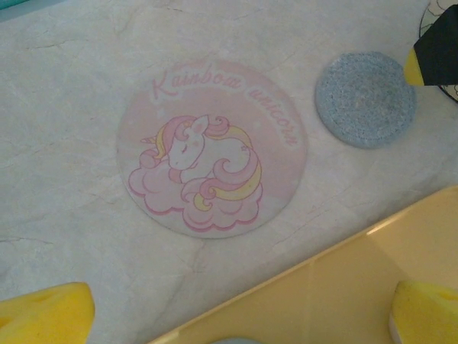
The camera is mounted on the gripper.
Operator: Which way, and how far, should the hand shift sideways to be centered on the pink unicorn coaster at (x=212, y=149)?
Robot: 0.027 meters to the left.
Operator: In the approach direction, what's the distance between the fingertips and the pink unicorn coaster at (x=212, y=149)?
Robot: 0.208 meters.
